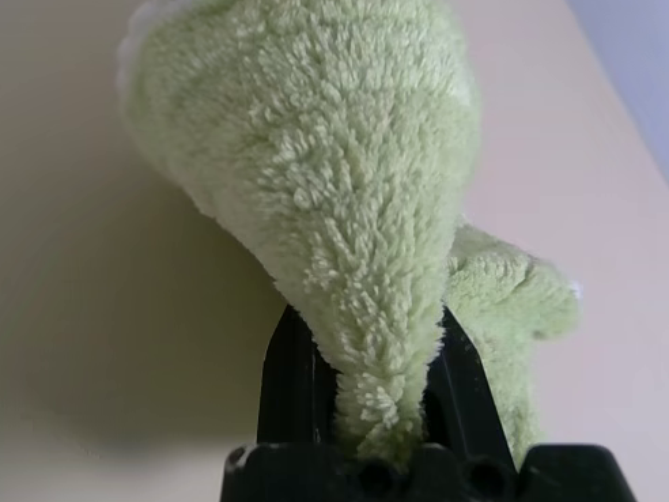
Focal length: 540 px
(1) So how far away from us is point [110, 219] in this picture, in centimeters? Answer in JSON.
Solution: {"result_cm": 16.0}
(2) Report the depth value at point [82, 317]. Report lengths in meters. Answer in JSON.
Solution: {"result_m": 0.144}
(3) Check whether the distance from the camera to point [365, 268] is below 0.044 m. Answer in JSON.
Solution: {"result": false}
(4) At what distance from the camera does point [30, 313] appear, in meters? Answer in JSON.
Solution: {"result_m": 0.135}
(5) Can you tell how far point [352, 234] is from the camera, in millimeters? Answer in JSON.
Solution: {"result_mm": 84}
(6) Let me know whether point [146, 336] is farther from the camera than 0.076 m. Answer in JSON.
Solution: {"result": true}
